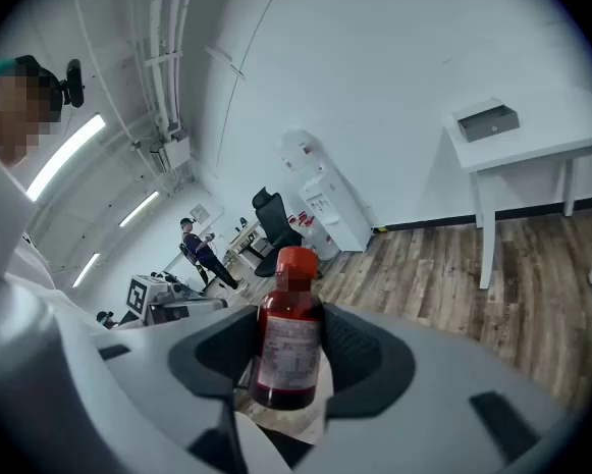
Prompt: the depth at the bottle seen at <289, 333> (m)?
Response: 0.08

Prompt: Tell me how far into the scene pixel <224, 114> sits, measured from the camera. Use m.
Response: 1.34

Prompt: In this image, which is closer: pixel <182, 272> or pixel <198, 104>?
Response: pixel <198, 104>

